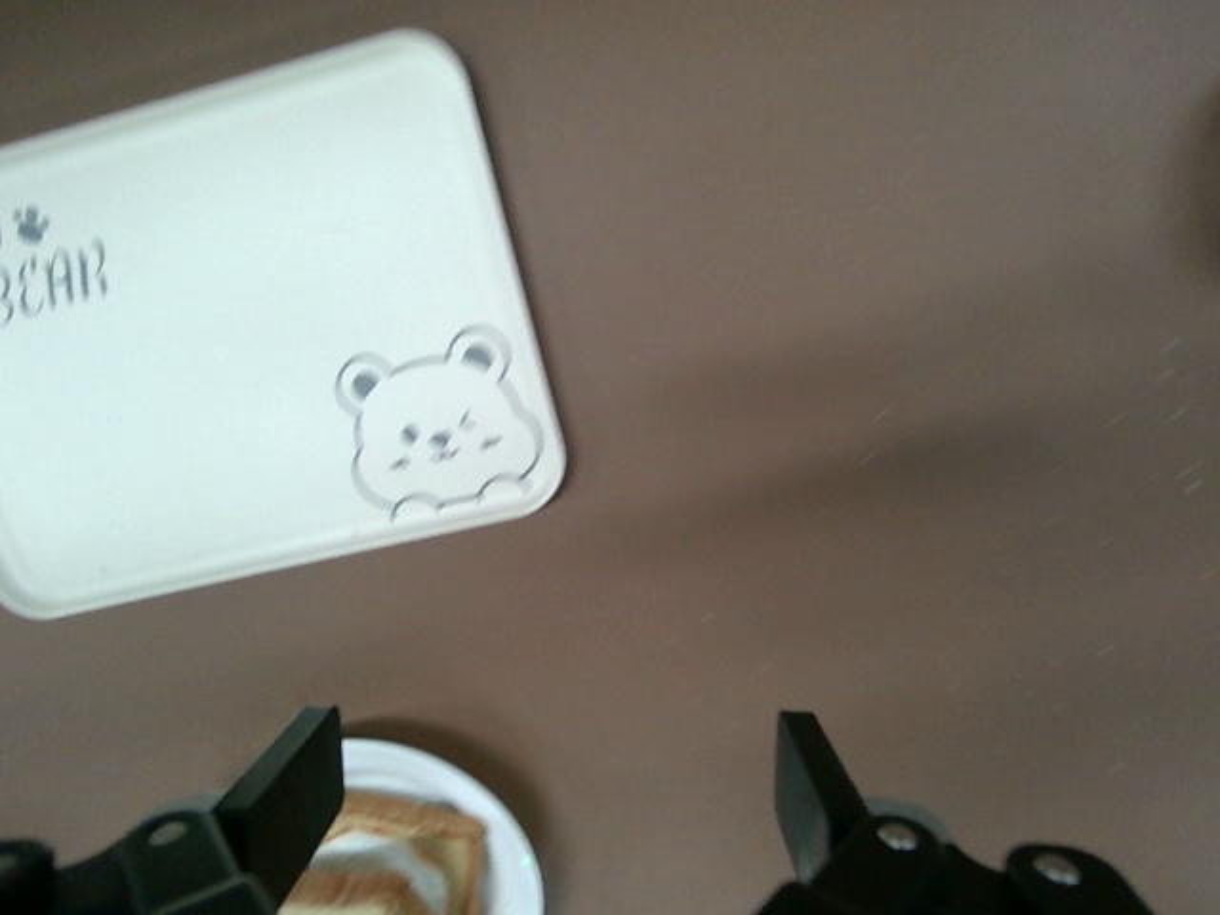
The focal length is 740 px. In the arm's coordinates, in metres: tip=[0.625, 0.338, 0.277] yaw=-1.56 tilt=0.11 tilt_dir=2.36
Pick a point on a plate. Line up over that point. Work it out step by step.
Plate: at (384, 767)
Spot straight below the gripper: (627, 471)
Offset right in the image ≈ -0.154 m
Offset up in the image ≈ -0.187 m
Image right, in the arm's axes = (cos(yaw), sin(yaw)) = (cos(-1.56), sin(-1.56)) = (0.011, -1.000)
Image up, in the arm's axes = (-sin(yaw), cos(yaw)) = (1.000, 0.011)
Move = offset right × image right + offset up × image up = -0.154 × (0.011, -1.000) + (-0.187) × (1.000, 0.011) = (-0.189, 0.152) m
Target = tip + move = (0.625, 0.338) + (-0.189, 0.152) = (0.436, 0.490) m
Distance to move = √((-0.189)² + 0.152²) = 0.243 m
Lined up before moving (within 0.02 m)? 0.243 ≥ 0.02, so no
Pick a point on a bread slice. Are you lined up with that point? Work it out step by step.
Bread slice: at (447, 837)
Spot straight below the gripper: (627, 471)
Offset right in the image ≈ -0.113 m
Offset up in the image ≈ -0.229 m
Image right, in the arm's axes = (cos(yaw), sin(yaw)) = (cos(-1.56), sin(-1.56)) = (0.011, -1.000)
Image up, in the arm's axes = (-sin(yaw), cos(yaw)) = (1.000, 0.011)
Move = offset right × image right + offset up × image up = -0.113 × (0.011, -1.000) + (-0.229) × (1.000, 0.011) = (-0.230, 0.110) m
Target = tip + move = (0.625, 0.338) + (-0.230, 0.110) = (0.395, 0.448) m
Distance to move = √((-0.230)² + 0.110²) = 0.255 m
Lined up (within 0.02 m)? 0.255 ≥ 0.02, so no
